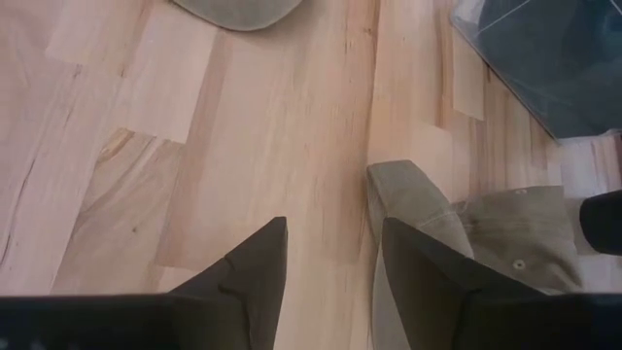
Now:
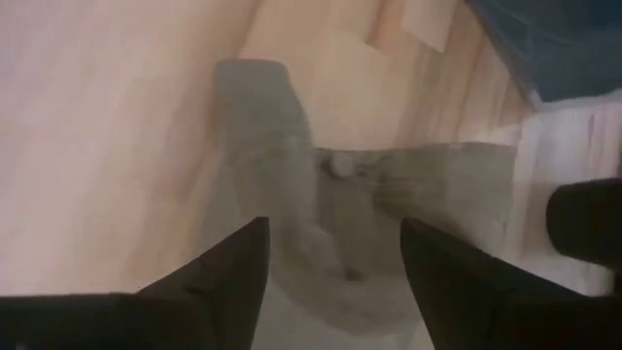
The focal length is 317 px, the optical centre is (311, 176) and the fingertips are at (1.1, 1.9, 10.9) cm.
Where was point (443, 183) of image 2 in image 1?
[526, 220]
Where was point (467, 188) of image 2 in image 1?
[544, 220]
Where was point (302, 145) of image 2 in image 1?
[454, 215]
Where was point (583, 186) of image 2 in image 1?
[604, 199]
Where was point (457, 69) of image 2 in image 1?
[495, 128]
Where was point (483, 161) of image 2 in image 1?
[547, 200]
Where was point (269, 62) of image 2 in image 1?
[403, 162]
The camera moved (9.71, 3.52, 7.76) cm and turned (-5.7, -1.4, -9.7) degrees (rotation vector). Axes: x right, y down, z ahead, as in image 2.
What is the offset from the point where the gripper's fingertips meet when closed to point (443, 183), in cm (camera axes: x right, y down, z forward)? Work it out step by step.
In image 1: (526, 220)
Lens distortion: small
With the camera's turn undone = (526, 220) rotated by (5.7, 1.4, 9.7) degrees = (526, 225)
Parallax in x = 526 - 443 = 83 px
Pixels from centre = 526 - 311 = 215 px
Depth = (focal length · move right - pixels from centre · move ahead) / parallax = (317 · 9.71 - 215 · 7.76) / 83 = (3078.07 - 1668.4) / 83 = 1409.67 / 83 = 17.0 cm
Right of the camera = (x - centre x) · depth / focal length = (443 - 311) · 17.0 / 317 = 7.1 cm
Down from the camera = (y - centre y) · depth / focal length = (183 - 176) · 17.0 / 317 = 0.4 cm
Offset = (right, down, depth) - fingertips = (7.1, 0.4, 17.0) - (1.1, 1.9, 10.9) = (6.0, -1.5, 6.1) cm
Is that point where the fingertips would close? no
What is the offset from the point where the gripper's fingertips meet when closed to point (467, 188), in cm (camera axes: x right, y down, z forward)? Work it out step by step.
In image 1: (544, 220)
Lens distortion: small
With the camera's turn undone = (544, 220) rotated by (5.7, 1.4, 9.7) degrees = (544, 228)
Parallax in x = 544 - 467 = 77 px
Pixels from centre = 544 - 311 = 233 px
Depth = (focal length · move right - pixels from centre · move ahead) / parallax = (317 · 9.71 - 233 · 7.76) / 77 = (3078.07 - 1808.08) / 77 = 1269.99 / 77 = 16.5 cm
Right of the camera = (x - centre x) · depth / focal length = (467 - 311) · 16.5 / 317 = 8.1 cm
Down from the camera = (y - centre y) · depth / focal length = (188 - 176) · 16.5 / 317 = 0.6 cm
Offset = (right, down, depth) - fingertips = (8.1, 0.6, 16.5) - (1.1, 1.9, 10.9) = (7.0, -1.3, 5.6) cm
Is that point where the fingertips would close? no
